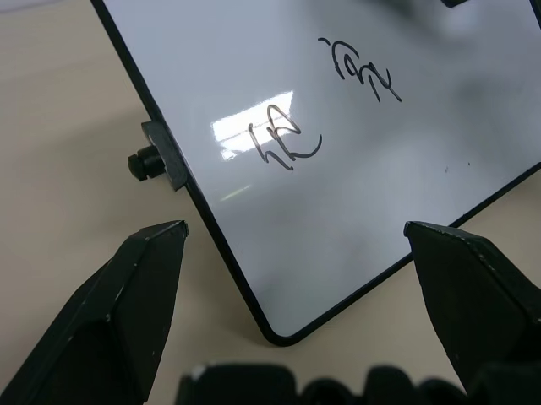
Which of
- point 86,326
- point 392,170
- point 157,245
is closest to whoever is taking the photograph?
point 86,326

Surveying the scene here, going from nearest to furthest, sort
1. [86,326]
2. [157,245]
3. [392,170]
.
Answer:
[86,326]
[157,245]
[392,170]

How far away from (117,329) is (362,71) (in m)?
0.18

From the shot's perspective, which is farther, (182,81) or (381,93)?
(381,93)

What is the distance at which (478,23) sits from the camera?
22.2 cm

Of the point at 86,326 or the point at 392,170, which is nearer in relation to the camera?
the point at 86,326

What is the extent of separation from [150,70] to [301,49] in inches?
3.15

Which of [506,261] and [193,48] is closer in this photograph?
[506,261]

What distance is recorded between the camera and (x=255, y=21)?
0.17m

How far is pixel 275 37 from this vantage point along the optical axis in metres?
0.17

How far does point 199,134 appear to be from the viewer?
0.521 ft

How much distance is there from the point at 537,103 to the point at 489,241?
0.23 m

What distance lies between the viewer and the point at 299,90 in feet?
0.58

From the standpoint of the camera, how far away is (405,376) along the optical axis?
2.22 inches

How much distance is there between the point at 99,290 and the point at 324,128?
14.4 centimetres

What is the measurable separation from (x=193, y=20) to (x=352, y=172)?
0.367 ft

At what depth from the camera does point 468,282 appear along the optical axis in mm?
74

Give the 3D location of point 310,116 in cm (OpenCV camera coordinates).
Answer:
(2.1, -4.7, 17.8)

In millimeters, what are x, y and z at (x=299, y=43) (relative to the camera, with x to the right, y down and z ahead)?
(16, -87, 179)

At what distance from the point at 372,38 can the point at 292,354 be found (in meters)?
0.18

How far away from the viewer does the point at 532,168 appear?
0.757 ft

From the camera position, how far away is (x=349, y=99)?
0.19 metres

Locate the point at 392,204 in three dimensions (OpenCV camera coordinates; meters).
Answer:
(0.070, 0.000, 0.191)
